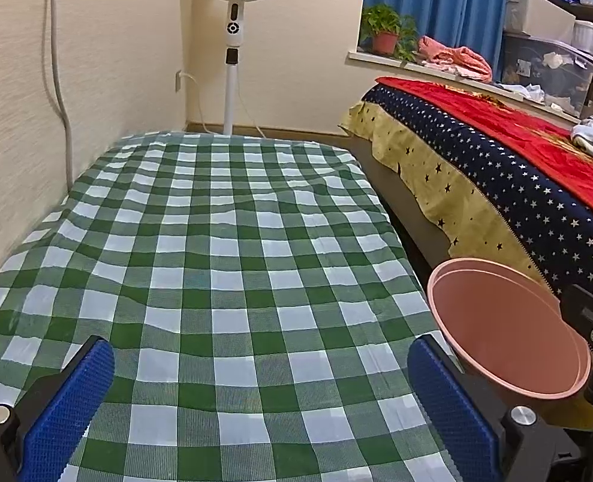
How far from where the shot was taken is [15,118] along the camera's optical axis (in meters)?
0.310

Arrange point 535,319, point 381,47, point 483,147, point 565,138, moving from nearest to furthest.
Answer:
point 535,319, point 483,147, point 565,138, point 381,47

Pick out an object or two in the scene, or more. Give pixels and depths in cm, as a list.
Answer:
- bin (502, 329): 49.7 cm
- green-and-white checked table (214, 262): 38.8 cm

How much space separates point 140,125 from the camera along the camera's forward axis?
0.867 metres

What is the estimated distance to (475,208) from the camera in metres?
0.634

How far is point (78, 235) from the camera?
1.206ft

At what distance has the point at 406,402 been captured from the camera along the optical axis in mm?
264

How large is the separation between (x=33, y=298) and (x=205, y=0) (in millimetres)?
1573

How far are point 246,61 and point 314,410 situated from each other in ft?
5.257

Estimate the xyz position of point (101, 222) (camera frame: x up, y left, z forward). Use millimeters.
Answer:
(23, 236, 405)

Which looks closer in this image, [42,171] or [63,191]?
[42,171]

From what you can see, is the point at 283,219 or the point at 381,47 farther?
the point at 381,47

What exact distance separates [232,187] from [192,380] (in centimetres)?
35.1

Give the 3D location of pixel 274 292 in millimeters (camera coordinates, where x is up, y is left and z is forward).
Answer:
(-51, 22, 364)

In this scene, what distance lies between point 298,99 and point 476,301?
1.421 m

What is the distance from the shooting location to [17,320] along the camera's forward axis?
0.251 metres

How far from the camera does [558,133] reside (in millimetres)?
983

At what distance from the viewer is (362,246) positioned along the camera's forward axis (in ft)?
1.473
